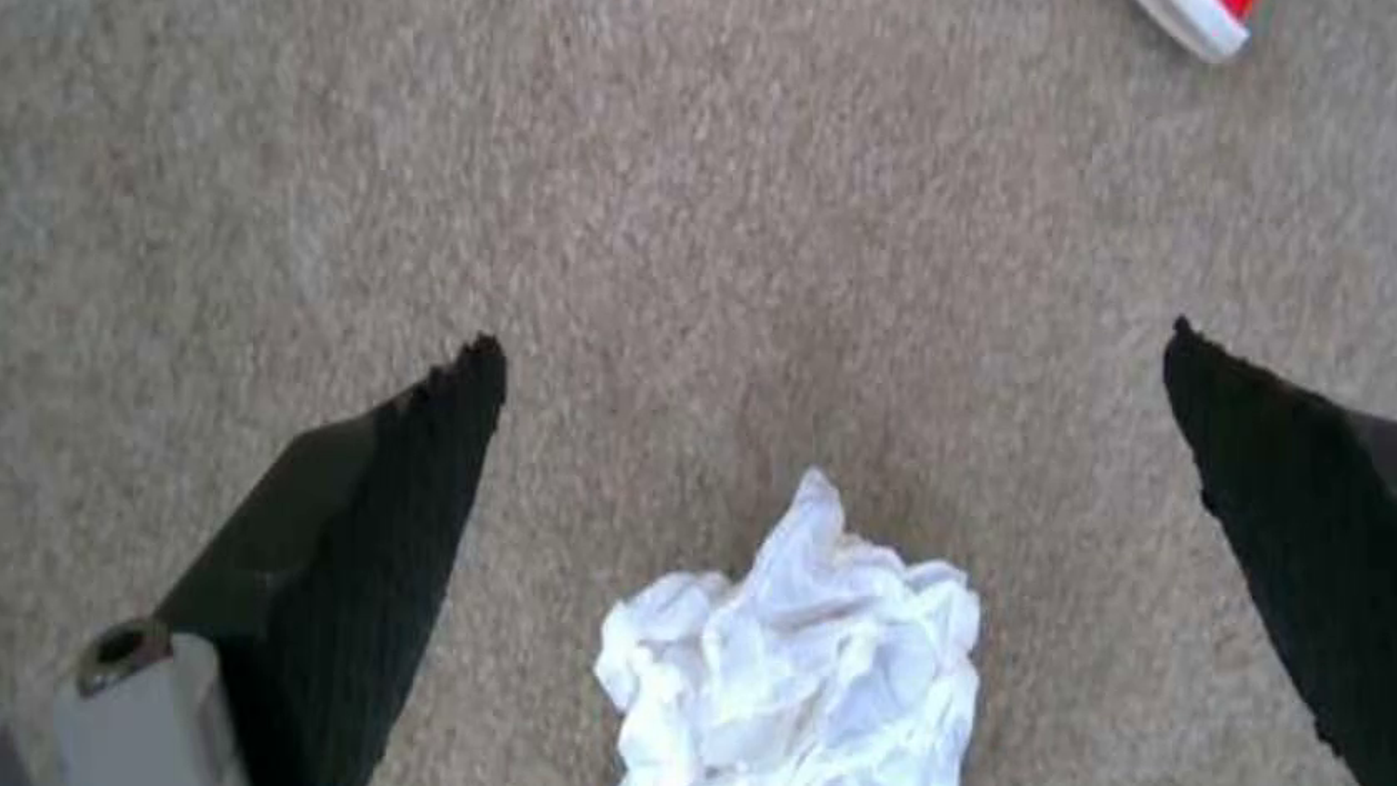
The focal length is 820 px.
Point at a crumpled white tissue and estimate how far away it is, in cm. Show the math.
Position in the image: (791, 703)
Opposite edges: (596, 676), (976, 698)
Apparent span = √((976 − 596)² + (698 − 676)²) = 381 px
Physical span ≈ 8.3 cm
Distance from the camera = focal length × physical span ÷ apparent span = 820 × 8.3 ÷ 381 = 17.9 cm
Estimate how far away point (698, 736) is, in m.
0.168
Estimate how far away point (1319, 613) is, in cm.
9.2
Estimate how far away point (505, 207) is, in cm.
18.7
